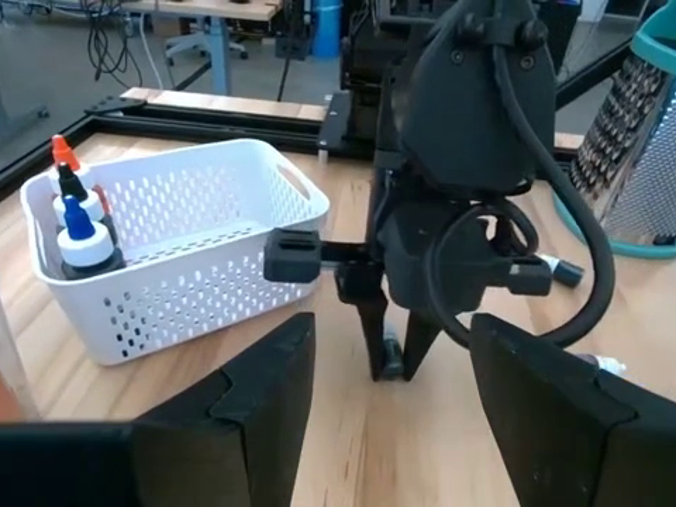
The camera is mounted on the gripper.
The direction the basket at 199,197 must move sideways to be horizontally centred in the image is right.
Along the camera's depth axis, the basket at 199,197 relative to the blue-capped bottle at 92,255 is farther.
